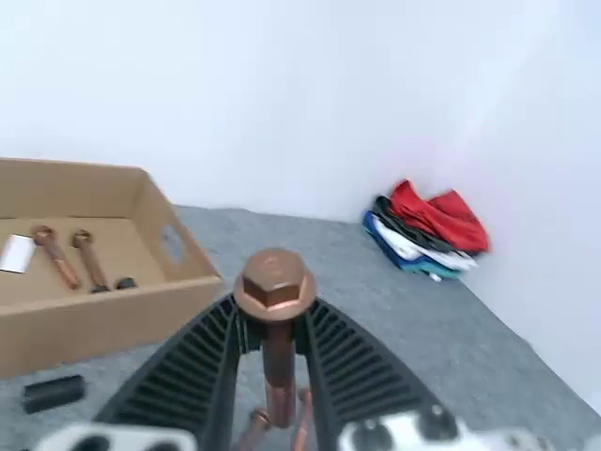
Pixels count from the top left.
- please estimate depth for the spot at pixel [551, 83]
In cm, please. Format: JSON
- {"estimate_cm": 66.6}
- Need to know the nearer one: the spot at pixel [198, 262] or the spot at pixel [552, 156]. Format: JSON
- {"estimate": "spot at pixel [198, 262]"}
- I'm trying to figure out how much farther back the spot at pixel [455, 65] is than the spot at pixel [165, 336]. Any idea? In cm, please. Format: JSON
- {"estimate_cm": 29.7}
- Give me the direct distance from the spot at pixel [552, 156] to the spot at pixel [162, 257]. In cm, please. Format: JSON
- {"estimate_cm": 59.6}
- From this vantage point, how far off is the spot at pixel [162, 257]? In cm, please. Format: JSON
- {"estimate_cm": 44.3}
- Give me the depth of the spot at pixel [31, 180]. In cm, please. Format: JSON
- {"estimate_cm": 40.0}
- The spot at pixel [31, 180] is how far from the spot at pixel [455, 65]? In cm, please. Format: JSON
- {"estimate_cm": 60.5}
- how far apart the spot at pixel [551, 83] and the spot at pixel [165, 336]
In cm, please. Format: JSON
- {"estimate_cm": 67.3}
